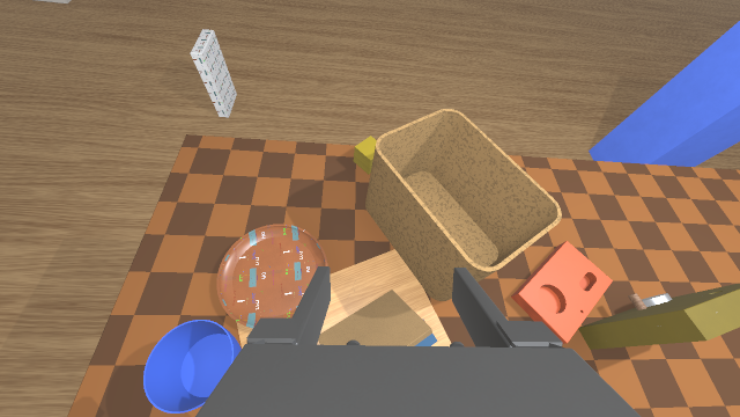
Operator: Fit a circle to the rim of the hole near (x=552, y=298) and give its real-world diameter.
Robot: 1.6 inches
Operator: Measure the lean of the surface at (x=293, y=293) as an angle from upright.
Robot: 90°
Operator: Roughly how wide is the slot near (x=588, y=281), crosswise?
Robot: 0.7 inches
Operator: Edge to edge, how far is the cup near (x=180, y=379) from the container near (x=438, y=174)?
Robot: 9.4 inches
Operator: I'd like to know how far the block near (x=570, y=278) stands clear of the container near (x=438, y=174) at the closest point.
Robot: 1.8 inches
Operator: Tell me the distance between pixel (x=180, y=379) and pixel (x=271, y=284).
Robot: 5.5 inches
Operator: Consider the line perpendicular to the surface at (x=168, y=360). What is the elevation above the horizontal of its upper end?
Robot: 8°
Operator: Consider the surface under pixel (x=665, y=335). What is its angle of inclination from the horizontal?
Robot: 90°
